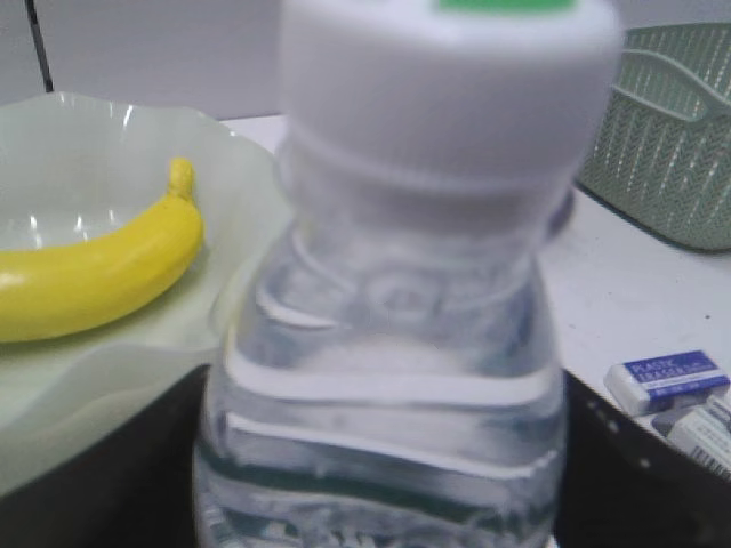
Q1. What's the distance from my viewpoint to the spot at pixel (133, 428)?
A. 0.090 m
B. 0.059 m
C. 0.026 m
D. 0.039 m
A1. A

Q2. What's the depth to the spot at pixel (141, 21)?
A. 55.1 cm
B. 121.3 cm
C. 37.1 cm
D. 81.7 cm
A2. C

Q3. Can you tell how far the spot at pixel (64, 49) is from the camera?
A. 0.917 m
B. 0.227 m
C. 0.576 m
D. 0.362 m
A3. D

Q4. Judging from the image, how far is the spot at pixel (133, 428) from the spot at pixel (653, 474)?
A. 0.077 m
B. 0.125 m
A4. A

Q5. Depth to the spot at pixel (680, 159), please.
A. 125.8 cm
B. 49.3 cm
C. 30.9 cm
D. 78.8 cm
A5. C

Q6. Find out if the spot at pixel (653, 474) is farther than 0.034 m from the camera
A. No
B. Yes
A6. B

